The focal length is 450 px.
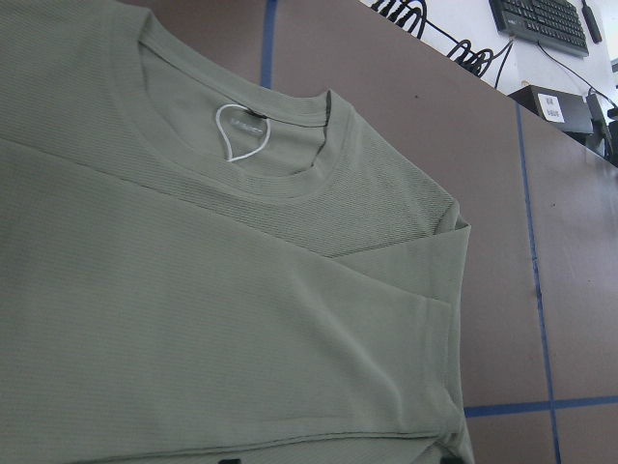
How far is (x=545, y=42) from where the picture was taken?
100.3cm

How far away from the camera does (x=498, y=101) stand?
23.64 inches

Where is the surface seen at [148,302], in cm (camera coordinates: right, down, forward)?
(-9.6, 4.0, 26.8)

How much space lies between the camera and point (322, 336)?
0.338m

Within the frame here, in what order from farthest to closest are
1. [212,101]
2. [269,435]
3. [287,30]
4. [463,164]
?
[463,164] > [287,30] > [212,101] > [269,435]

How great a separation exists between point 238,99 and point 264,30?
0.253 feet

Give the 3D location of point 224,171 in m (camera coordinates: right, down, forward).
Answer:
(-0.060, -0.045, 0.318)

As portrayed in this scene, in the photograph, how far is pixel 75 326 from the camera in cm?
24.2

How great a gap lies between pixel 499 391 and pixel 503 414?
0.076ft

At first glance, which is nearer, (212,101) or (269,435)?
(269,435)

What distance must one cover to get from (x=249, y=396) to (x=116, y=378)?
8.6 centimetres

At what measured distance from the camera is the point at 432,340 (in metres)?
0.409

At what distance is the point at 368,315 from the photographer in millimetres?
372

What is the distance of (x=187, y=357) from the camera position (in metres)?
0.275

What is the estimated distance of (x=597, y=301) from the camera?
2.152ft

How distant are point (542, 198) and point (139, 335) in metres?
0.562

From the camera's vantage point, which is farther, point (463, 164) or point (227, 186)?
point (463, 164)

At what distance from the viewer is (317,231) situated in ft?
1.180

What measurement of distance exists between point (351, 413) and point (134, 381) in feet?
0.538

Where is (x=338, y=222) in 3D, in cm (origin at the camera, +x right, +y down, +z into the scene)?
(2.4, -1.0, 37.6)

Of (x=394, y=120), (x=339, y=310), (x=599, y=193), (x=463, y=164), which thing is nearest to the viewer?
(x=339, y=310)

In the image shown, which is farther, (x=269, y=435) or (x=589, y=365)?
(x=589, y=365)

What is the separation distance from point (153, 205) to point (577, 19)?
4.230 feet
